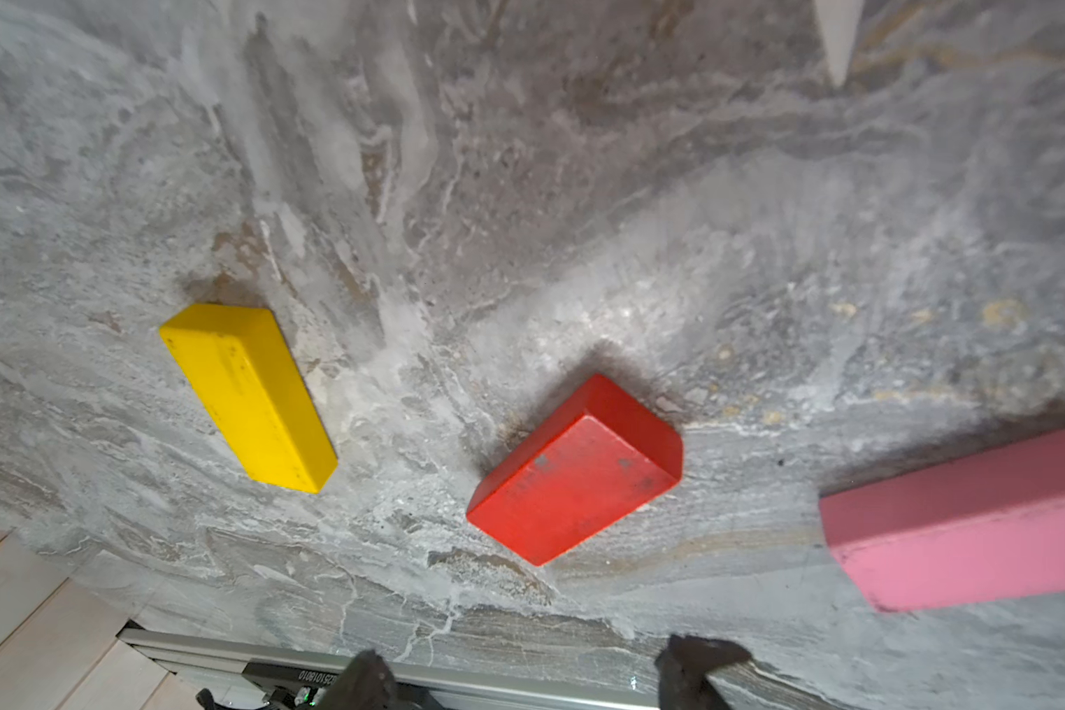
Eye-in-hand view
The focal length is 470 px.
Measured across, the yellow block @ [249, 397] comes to 3 cm.
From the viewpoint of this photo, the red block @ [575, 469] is 12 cm away.
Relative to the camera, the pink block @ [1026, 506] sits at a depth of 9 cm.
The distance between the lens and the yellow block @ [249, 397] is 13 cm.
